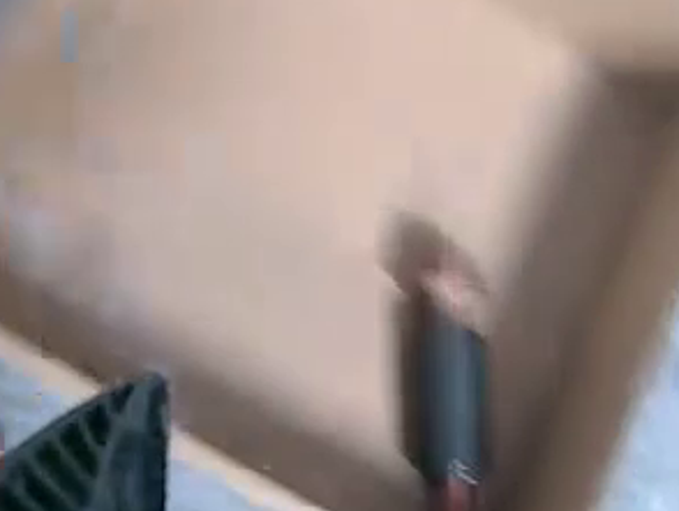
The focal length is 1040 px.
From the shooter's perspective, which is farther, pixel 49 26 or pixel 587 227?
pixel 587 227

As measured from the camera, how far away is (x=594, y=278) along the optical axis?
0.283 m

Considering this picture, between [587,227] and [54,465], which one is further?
[587,227]

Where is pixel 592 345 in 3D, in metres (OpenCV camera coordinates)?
(0.062, 0.022, 0.266)

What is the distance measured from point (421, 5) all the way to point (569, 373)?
0.350 feet

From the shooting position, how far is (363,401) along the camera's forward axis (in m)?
0.270

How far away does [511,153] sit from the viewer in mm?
288

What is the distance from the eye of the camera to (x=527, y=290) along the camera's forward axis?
11.11 inches

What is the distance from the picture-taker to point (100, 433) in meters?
0.110

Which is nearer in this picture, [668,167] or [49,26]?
[49,26]

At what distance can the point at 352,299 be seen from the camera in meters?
0.274

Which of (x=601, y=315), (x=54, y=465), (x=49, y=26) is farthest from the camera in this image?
(x=601, y=315)

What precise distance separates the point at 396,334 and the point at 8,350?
10.4cm

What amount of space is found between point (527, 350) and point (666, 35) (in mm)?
87

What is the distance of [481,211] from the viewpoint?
284 millimetres

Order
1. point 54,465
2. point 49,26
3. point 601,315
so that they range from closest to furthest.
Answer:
point 54,465 → point 49,26 → point 601,315

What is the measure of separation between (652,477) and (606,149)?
0.287 ft

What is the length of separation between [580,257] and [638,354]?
4.8 cm

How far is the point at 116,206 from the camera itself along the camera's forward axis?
10.53 inches

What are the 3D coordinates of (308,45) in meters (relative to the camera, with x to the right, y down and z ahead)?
(-0.008, -0.058, 0.284)

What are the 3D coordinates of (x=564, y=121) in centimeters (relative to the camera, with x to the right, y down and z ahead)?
(6.2, -3.7, 29.1)

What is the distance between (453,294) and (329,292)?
0.032 m

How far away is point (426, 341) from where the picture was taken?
26.7 cm
